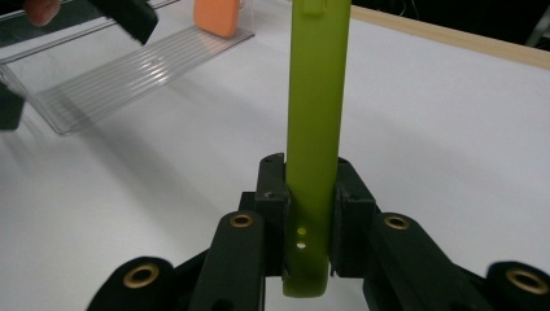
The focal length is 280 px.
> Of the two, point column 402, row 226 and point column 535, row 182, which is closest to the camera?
Point column 402, row 226.
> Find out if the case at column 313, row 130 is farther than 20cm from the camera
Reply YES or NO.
NO.
